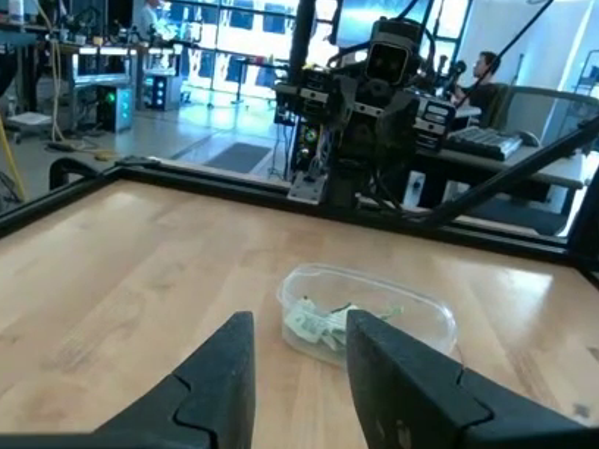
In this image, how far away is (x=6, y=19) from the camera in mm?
3684

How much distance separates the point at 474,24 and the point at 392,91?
12.442ft

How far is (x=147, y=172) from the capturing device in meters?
0.764

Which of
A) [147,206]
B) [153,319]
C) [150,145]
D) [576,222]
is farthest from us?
[150,145]

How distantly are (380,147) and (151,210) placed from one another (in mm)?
344

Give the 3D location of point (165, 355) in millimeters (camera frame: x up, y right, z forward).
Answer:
(-102, -105, 358)

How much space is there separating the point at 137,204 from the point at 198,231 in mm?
120

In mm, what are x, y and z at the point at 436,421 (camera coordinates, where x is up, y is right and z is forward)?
(-27, 19, 66)

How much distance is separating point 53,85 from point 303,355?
4.177 metres

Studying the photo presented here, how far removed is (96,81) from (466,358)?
4.240m

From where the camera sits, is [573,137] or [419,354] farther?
[573,137]

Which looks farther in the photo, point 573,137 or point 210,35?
point 210,35

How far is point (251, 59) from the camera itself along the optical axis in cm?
441.7

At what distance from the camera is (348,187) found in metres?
0.747

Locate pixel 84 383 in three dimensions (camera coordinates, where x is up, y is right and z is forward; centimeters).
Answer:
(-11.1, -14.9, 31.3)

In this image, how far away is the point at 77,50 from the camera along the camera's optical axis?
3.761m

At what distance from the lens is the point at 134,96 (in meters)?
4.258

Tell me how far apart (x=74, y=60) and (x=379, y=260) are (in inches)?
157.51

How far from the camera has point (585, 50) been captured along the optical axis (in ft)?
12.156

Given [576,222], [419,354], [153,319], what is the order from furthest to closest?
[576,222]
[153,319]
[419,354]

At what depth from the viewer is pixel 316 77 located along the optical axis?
58.2 cm

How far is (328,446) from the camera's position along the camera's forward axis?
0.994ft
